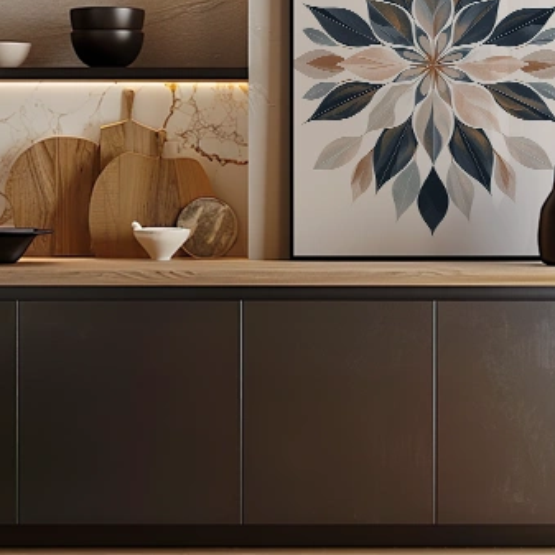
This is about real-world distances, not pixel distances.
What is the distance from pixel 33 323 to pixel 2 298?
0.37ft

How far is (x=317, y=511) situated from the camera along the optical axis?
356 cm

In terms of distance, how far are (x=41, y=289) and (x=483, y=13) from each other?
1.61 meters

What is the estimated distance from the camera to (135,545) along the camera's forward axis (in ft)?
11.9

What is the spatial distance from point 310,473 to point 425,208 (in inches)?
36.2

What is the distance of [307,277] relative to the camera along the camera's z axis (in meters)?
3.48

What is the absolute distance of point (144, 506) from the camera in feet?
11.7

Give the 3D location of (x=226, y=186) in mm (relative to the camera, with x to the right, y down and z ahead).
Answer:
(-169, -300, 4092)

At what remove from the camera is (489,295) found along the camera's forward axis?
3.50m

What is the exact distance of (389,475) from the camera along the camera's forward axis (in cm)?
355

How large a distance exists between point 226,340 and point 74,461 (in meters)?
0.55

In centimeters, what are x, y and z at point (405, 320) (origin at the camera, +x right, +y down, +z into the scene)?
(36, 12, 351)

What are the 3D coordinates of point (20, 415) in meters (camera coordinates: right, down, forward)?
(-0.72, 0.39, 3.51)

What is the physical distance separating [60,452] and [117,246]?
0.76 meters

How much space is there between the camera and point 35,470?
3.53m

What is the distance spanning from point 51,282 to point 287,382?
718 millimetres

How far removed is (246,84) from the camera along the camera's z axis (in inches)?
159

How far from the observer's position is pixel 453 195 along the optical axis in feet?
12.8
